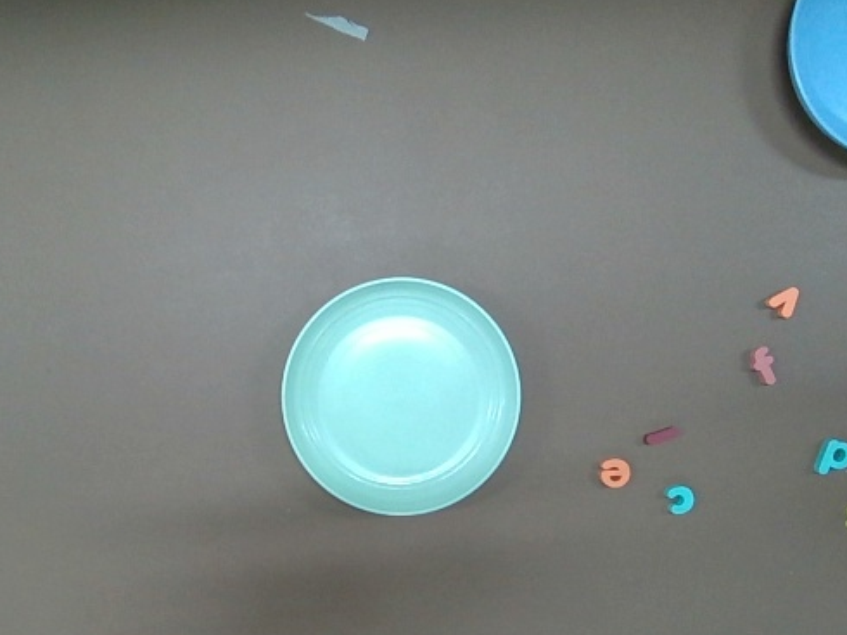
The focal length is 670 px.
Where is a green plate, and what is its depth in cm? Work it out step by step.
Location: (403, 378)
Endpoints: (282, 396), (519, 396)
Size in the image = 519 - 282 = 237 px
Real size ≈ 19.5 cm
Depth = focal length * real size / size in the image = 670 * 19.5 / 237 = 55.1 cm
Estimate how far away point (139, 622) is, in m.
0.603
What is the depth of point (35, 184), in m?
0.567
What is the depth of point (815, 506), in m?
0.580
